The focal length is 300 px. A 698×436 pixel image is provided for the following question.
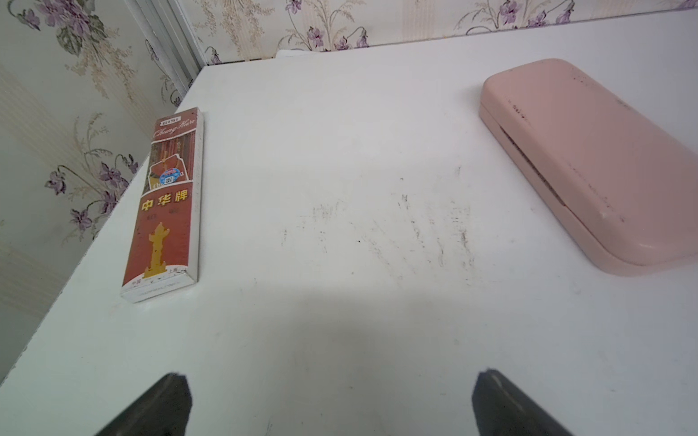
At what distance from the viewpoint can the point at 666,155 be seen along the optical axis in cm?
18.3

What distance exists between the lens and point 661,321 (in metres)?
0.162

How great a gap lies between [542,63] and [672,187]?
0.415ft

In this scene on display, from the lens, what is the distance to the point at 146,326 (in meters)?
0.196

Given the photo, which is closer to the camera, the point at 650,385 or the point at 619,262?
the point at 650,385

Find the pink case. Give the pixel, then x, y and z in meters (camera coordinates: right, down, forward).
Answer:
[605, 168], at (0.149, -0.027, 0.185)

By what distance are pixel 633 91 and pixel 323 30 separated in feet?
1.077

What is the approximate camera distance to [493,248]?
0.195m

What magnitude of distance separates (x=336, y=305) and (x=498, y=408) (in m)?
0.113

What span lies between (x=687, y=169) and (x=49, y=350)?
40.6cm

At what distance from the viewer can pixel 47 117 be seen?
0.267 meters

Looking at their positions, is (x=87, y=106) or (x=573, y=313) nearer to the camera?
(x=573, y=313)

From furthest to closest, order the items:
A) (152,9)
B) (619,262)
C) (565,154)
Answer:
(152,9)
(565,154)
(619,262)

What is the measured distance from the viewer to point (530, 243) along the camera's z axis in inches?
7.65

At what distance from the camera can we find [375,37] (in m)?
0.395

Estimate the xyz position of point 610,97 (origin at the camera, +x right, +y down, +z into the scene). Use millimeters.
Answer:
(178, -77, 215)

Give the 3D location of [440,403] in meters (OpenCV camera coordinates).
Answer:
(0.045, 0.086, 0.152)

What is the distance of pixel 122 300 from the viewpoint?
8.24 inches
